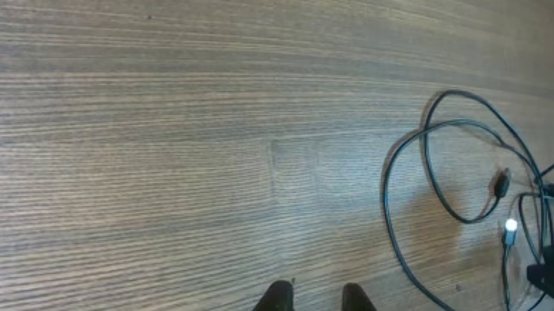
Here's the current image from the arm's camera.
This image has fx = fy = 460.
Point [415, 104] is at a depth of 0.390 m.
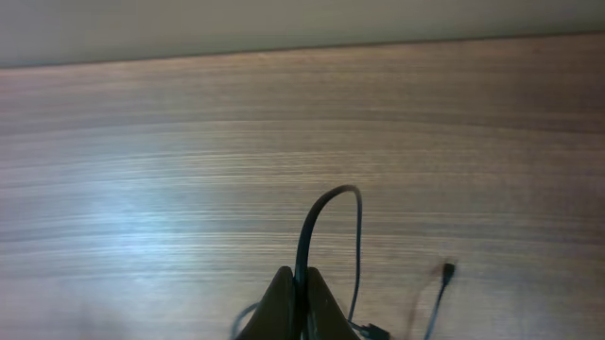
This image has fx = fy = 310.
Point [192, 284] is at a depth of 0.326 m.
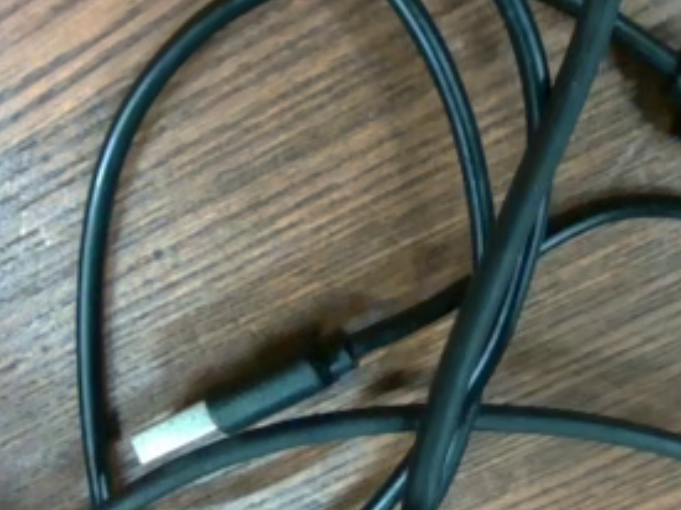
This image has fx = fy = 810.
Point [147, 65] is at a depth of 0.109 m.
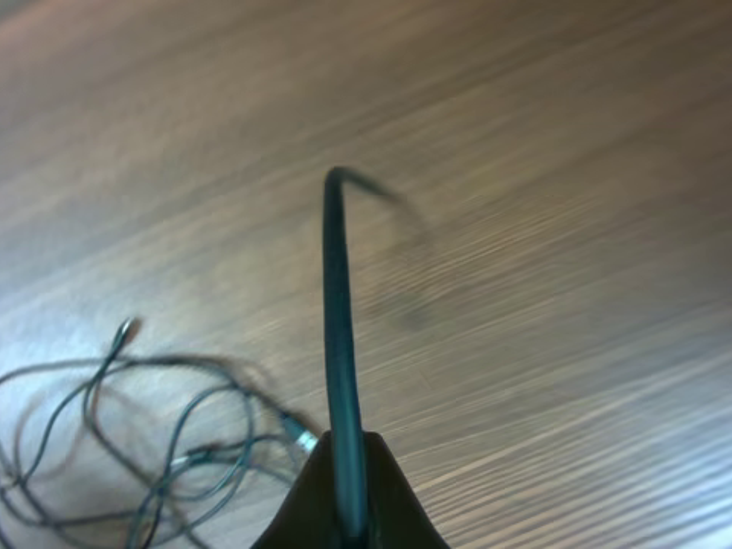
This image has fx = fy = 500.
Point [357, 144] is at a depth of 0.394 m.
